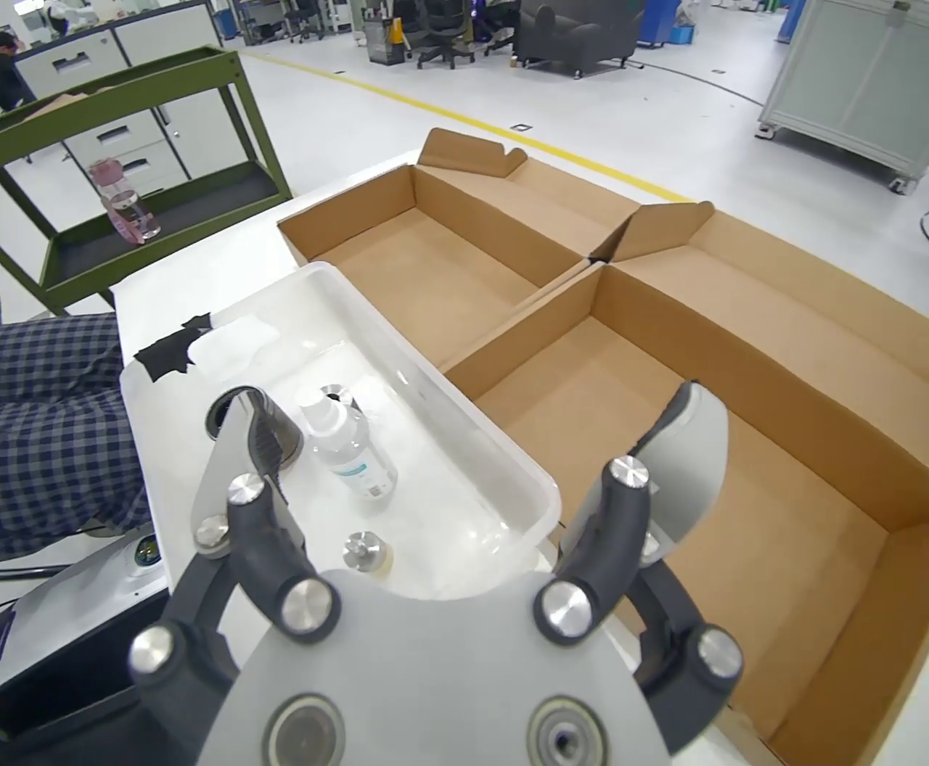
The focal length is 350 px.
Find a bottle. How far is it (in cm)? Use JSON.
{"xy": [350, 442], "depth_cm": 21.3}
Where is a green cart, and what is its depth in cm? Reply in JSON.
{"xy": [255, 126], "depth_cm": 78.7}
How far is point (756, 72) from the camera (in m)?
2.428
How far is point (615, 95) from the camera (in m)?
2.261
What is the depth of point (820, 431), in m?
0.242
